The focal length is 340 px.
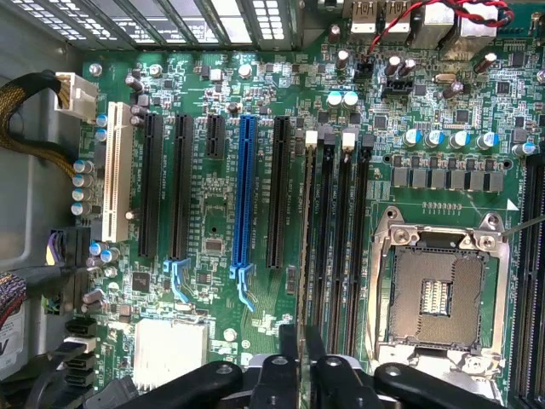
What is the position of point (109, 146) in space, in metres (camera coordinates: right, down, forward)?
(-0.099, -0.038, 0.203)

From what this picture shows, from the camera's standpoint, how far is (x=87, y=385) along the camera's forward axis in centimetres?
21.8

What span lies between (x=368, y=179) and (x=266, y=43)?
0.332ft

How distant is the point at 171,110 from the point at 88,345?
6.37 inches

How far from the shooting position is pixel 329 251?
20.2cm

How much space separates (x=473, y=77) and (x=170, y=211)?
19.8cm

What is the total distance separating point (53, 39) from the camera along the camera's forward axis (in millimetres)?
203

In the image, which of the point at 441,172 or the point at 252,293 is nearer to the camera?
the point at 441,172

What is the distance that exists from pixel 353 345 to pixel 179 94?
0.623 ft

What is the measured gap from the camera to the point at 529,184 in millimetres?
186

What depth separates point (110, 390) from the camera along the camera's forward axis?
172 millimetres

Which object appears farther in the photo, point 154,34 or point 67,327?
point 67,327

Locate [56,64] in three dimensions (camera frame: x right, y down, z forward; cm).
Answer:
(-13.6, -9.1, 20.9)

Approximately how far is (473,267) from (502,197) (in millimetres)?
44

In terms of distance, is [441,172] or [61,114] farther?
[61,114]

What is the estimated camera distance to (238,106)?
209 millimetres

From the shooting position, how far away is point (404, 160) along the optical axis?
197 millimetres

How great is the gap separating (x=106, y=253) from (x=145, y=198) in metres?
0.044

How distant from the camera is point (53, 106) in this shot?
208mm

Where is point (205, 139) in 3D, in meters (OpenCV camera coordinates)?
(-0.042, -0.044, 0.212)

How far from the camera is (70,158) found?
0.712 feet
